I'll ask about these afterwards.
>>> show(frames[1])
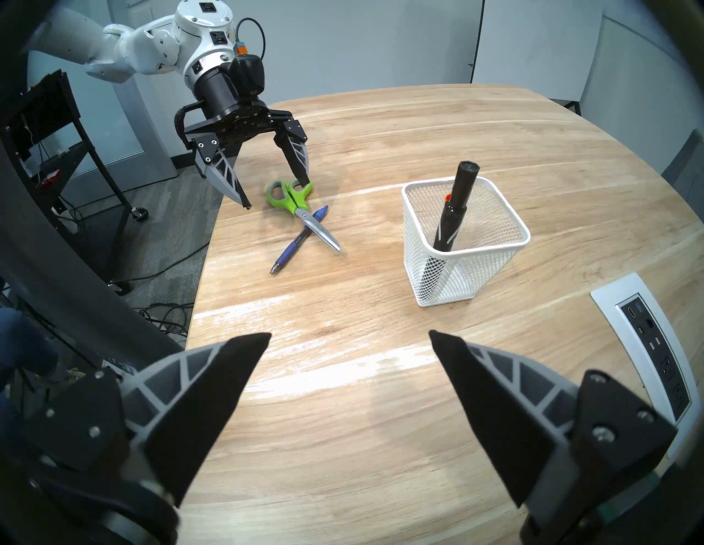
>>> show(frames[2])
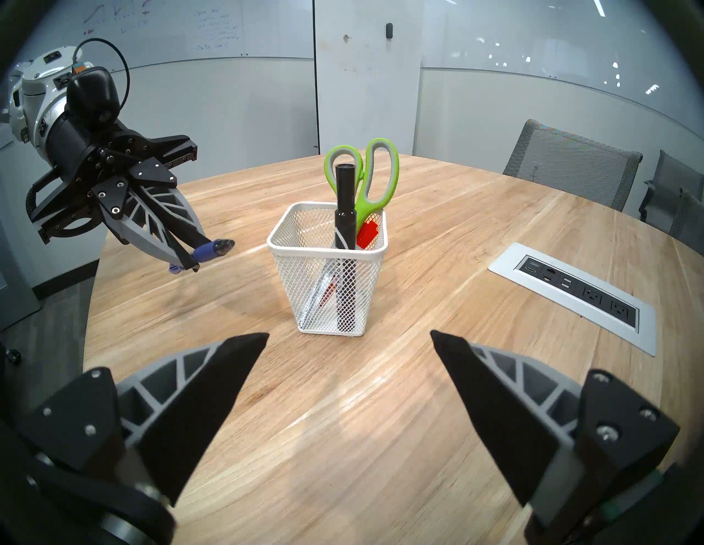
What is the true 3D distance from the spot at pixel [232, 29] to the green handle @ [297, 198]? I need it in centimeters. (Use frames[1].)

24.9 cm

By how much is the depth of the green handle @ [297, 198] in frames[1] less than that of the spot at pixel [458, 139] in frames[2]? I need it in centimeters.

211.1 cm

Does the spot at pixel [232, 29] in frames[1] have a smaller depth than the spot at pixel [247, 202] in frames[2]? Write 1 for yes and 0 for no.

1

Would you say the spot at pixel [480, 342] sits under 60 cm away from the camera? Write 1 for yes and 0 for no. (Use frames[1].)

1

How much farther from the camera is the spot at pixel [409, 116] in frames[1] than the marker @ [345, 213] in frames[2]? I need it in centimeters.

41.5 cm

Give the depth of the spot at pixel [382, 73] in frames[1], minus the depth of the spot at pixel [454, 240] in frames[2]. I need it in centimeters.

130.5 cm

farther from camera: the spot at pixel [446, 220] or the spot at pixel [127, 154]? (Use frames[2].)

the spot at pixel [446, 220]

